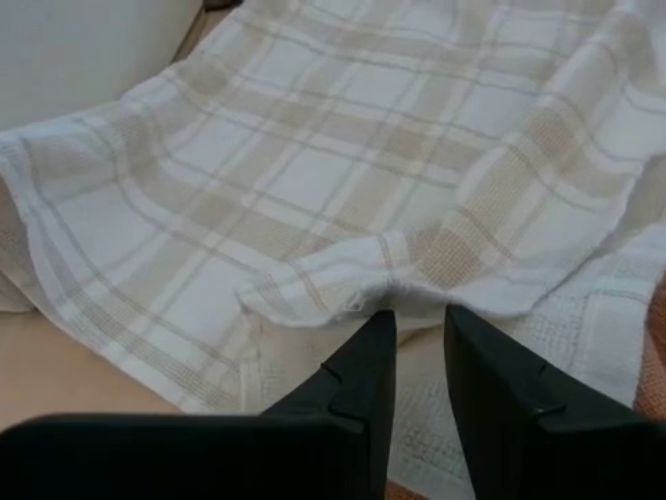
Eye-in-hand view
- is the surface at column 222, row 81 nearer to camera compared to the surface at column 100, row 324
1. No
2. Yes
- 1
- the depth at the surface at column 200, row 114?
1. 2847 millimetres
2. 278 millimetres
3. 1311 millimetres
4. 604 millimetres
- 2
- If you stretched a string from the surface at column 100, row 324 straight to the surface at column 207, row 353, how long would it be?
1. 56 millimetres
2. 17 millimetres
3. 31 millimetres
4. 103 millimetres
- 1
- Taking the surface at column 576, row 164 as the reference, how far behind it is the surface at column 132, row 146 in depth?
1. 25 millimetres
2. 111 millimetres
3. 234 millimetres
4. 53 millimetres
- 4
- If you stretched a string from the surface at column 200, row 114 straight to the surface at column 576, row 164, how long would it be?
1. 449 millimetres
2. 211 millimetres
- 2
